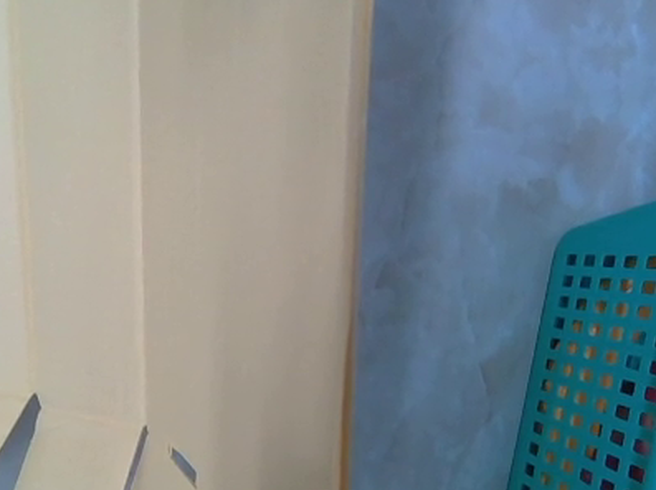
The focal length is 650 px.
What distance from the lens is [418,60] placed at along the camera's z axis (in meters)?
0.295

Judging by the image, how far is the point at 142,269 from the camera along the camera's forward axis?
19.1 cm

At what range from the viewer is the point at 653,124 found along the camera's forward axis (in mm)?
372

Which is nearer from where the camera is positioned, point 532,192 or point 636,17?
point 532,192

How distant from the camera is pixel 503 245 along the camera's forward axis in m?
0.323

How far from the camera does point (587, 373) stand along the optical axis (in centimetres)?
29.1

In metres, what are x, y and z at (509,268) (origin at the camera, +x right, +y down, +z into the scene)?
(0.092, 0.012, 0.326)

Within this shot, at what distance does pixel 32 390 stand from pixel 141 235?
0.196ft

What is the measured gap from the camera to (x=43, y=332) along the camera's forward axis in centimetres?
19.4

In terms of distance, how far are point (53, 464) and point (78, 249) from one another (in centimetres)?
6.3

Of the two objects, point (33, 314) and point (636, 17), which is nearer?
point (33, 314)

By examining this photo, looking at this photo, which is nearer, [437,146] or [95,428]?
[95,428]

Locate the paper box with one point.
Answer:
[185, 183]

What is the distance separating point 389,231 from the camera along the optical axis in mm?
291

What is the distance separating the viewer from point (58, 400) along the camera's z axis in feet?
0.636

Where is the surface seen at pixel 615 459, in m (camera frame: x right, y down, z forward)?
(0.121, 0.090, 0.265)

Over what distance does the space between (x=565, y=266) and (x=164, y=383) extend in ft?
0.716

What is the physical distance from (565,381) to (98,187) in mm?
226
